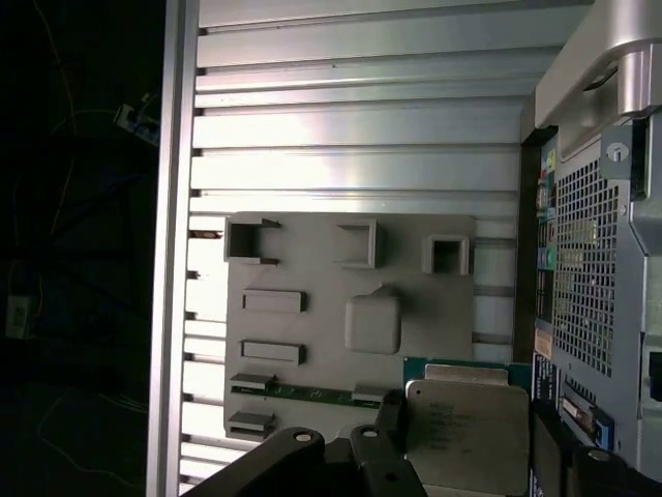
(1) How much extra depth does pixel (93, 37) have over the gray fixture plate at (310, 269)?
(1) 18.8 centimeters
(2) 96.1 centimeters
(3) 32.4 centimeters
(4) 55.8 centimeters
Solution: 2
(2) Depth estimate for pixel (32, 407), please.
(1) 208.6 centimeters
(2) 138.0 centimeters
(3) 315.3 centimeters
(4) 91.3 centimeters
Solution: 2
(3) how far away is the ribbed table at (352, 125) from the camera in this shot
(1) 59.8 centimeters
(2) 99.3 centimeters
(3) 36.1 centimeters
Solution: 3
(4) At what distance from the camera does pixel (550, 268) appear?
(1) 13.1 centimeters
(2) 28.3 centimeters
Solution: 2
